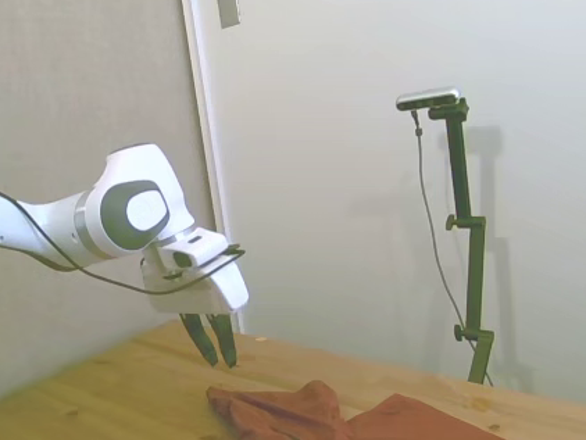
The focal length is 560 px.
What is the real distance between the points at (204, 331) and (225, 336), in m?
0.047
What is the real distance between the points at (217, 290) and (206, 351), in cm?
14.8
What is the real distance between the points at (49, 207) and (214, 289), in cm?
24.1
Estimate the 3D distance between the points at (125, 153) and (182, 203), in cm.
10.2
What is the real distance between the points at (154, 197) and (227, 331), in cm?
23.4
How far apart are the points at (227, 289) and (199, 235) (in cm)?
9.1
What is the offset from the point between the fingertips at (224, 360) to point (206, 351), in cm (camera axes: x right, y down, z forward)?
-2.8, -1.2, 0.3
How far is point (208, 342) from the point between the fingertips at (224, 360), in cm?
3.6
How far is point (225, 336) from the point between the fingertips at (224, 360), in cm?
5.4
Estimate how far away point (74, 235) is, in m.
0.692
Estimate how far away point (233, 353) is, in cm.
83.7
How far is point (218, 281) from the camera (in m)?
0.735
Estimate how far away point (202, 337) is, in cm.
84.8
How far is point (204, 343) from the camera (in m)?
0.851
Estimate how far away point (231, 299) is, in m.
0.742
